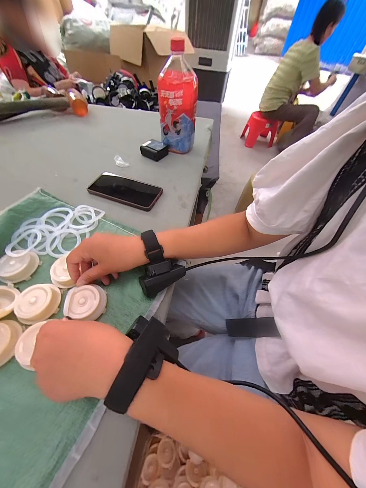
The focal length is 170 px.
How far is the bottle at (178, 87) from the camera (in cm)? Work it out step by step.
Edge pixels: (177, 36), (177, 153)
True size across the line of sight ~ 31.2 cm
Apparent size = 153 - 36 = 117 px
Distance = focal length * true size / apparent size = 170 * 31.2 / 117 = 45.3 cm
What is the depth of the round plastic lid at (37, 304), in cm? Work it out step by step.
Edge pixels: (14, 304), (60, 304)
True size across the line of sight ~ 6.8 cm
Apparent size = 60 - 14 = 46 px
Distance = focal length * true size / apparent size = 170 * 6.8 / 46 = 25.1 cm
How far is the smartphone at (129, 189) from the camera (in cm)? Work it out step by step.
Edge pixels: (92, 182), (157, 201)
True size across the line of sight ~ 16.3 cm
Apparent size = sqrt((157 - 92)**2 + (201 - 182)**2) = 68 px
Distance = focal length * true size / apparent size = 170 * 16.3 / 68 = 40.8 cm
